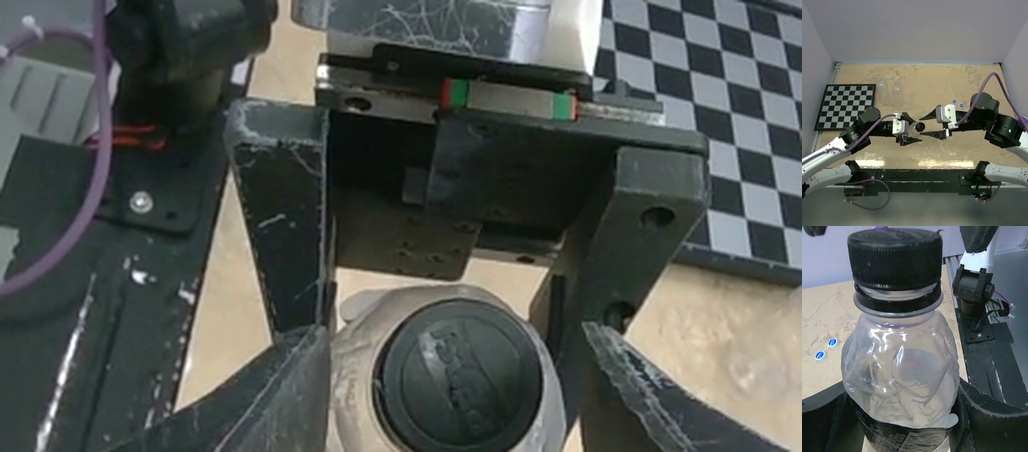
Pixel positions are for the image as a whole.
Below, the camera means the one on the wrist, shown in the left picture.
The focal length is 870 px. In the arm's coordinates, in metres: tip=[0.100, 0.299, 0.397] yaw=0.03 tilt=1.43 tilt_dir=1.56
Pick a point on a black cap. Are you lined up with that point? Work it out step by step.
Black cap: at (462, 384)
Spot straight below the gripper: (451, 344)
Error right in the image ≈ 0.002 m
Error up in the image ≈ -0.006 m
Image right, in the arm's axes = (cos(yaw), sin(yaw)) = (cos(0.03), sin(0.03)) = (1.000, 0.030)
Image up, in the arm's axes = (-sin(yaw), cos(yaw)) = (-0.030, 1.000)
Move = error right * image right + error up * image up = 0.002 * (1.000, 0.030) + (-0.006) * (-0.030, 1.000) = (0.002, -0.006) m
Target = tip + move = (0.100, 0.299) + (0.002, -0.006) = (0.102, 0.293) m
Distance to move = sqrt(0.002^2 + (-0.006)^2) = 0.006 m
Lined up (within 0.02 m)? 0.006 < 0.02, so yes
